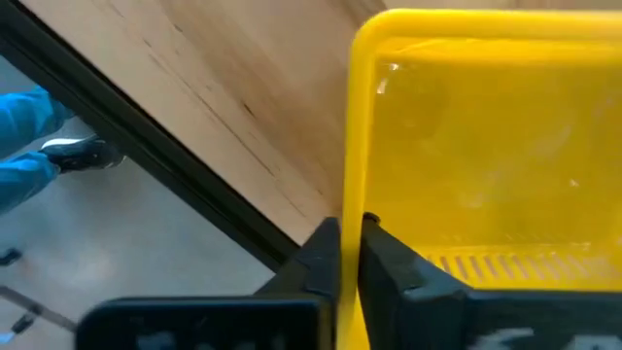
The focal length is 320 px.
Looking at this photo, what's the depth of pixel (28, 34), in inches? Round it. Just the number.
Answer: 5
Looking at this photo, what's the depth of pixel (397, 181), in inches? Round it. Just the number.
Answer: 5
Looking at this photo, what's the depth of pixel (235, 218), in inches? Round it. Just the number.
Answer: 6
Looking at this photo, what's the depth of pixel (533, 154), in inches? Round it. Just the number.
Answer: 5
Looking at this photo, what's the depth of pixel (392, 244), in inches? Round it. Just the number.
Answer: 3
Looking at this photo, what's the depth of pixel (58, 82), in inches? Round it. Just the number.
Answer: 5
